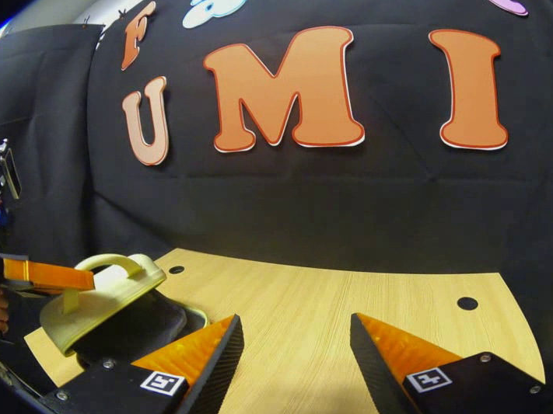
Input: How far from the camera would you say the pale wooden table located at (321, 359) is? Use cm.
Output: 37.0 cm
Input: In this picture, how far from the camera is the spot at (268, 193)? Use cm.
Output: 58.9 cm
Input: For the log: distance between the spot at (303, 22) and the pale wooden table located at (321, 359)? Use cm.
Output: 76.1 cm
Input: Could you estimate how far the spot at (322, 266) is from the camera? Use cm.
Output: 64.7 cm
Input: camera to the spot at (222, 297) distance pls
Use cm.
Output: 59.2 cm
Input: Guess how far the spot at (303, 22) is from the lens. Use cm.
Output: 38.9 cm
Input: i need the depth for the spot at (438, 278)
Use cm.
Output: 52.3 cm
